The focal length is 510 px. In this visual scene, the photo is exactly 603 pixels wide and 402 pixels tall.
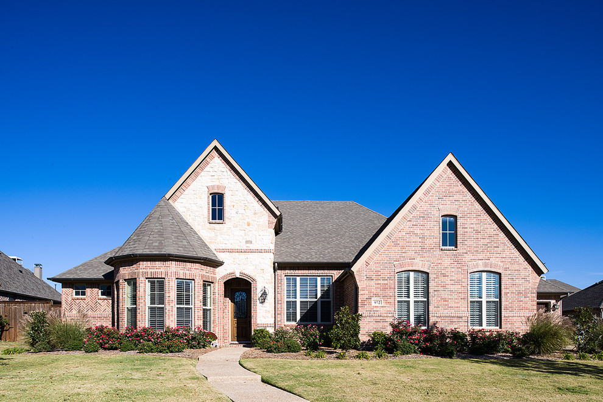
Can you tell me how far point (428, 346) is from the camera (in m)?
18.6

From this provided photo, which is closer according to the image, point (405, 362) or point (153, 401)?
point (153, 401)

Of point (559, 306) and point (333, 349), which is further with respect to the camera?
point (559, 306)

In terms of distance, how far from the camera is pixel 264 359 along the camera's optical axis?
1703cm

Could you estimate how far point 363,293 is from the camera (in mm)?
19844

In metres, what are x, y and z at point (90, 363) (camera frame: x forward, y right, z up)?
(15.44, -6.35, -4.89)

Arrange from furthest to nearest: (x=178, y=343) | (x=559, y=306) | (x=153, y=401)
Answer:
(x=559, y=306)
(x=178, y=343)
(x=153, y=401)

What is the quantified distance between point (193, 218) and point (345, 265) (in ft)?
24.3

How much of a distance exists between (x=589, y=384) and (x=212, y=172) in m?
17.1

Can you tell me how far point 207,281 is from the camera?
2200cm

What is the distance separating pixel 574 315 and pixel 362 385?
1505 centimetres

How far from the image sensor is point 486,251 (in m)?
20.4

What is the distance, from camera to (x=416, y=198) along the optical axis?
20.5 metres

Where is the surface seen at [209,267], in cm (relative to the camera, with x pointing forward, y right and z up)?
(2233, -399, -288)

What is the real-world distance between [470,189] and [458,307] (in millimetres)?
4729

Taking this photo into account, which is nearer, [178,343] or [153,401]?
[153,401]

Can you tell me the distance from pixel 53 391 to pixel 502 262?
1637 cm

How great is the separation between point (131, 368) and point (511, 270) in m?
14.5

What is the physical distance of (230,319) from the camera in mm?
24328

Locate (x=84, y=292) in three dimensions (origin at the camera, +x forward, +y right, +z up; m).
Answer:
(24.06, -10.19, -4.30)

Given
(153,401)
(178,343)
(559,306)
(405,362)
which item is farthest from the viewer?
(559,306)

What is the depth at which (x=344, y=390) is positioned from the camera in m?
11.3

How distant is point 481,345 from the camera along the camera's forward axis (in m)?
18.9
